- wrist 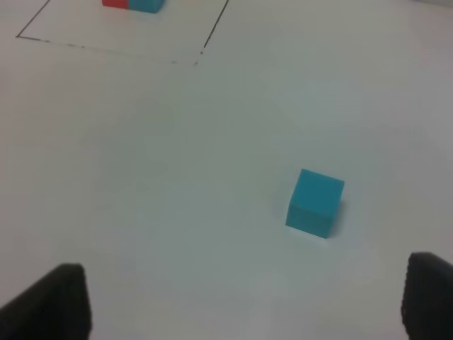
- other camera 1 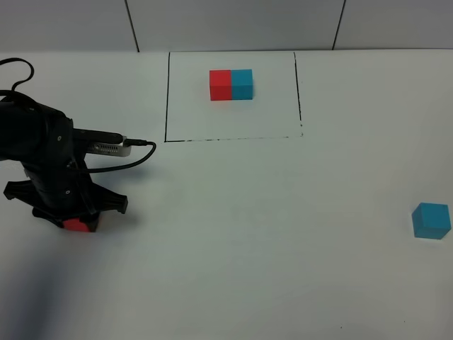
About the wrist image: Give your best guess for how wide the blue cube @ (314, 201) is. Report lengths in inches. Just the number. 1.7
